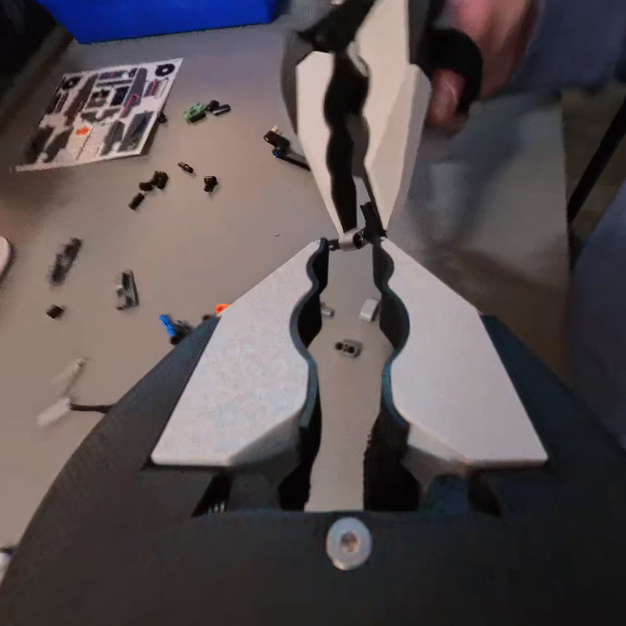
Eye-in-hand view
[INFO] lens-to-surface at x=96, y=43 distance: 48.4 centimeters
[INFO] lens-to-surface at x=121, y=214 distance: 35.3 centimeters
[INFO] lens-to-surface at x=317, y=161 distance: 16.8 centimeters
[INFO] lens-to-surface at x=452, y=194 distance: 26.8 centimeters
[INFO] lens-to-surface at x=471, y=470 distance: 6.2 centimeters
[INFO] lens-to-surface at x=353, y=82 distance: 17.5 centimeters
